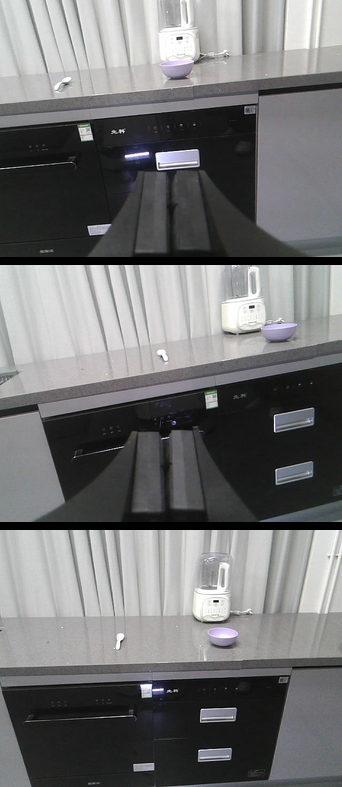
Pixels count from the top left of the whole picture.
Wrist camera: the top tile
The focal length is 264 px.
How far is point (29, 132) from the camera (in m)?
0.952
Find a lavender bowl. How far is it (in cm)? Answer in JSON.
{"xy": [177, 68], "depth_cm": 98.5}
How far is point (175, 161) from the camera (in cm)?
101.4
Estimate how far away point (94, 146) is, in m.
0.979
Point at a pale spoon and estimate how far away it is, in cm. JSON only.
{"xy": [61, 82], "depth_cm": 108.9}
